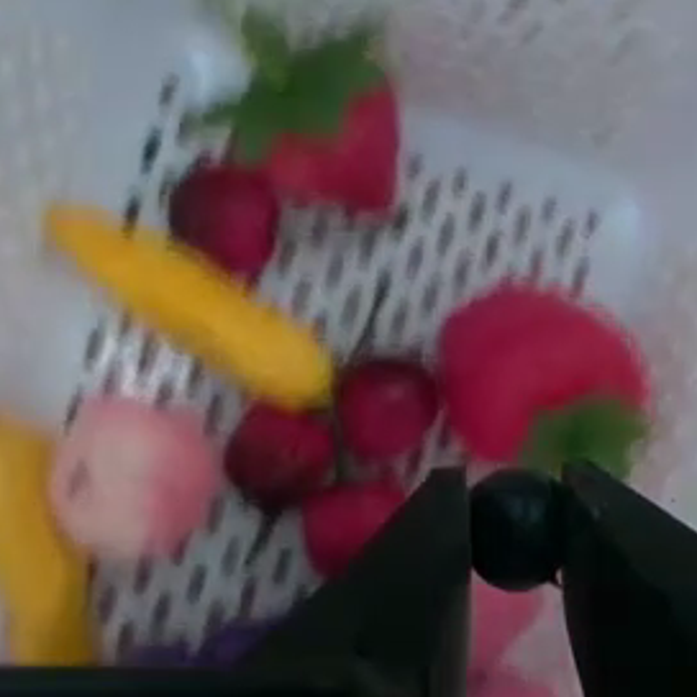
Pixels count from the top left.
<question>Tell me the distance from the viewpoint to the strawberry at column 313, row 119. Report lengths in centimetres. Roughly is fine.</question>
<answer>About 16 centimetres</answer>
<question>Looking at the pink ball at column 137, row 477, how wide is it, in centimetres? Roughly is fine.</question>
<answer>About 3 centimetres</answer>
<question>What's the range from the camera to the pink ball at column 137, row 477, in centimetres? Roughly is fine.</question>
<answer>About 16 centimetres</answer>
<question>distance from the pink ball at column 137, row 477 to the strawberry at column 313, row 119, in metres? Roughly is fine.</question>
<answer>About 0.08 metres</answer>
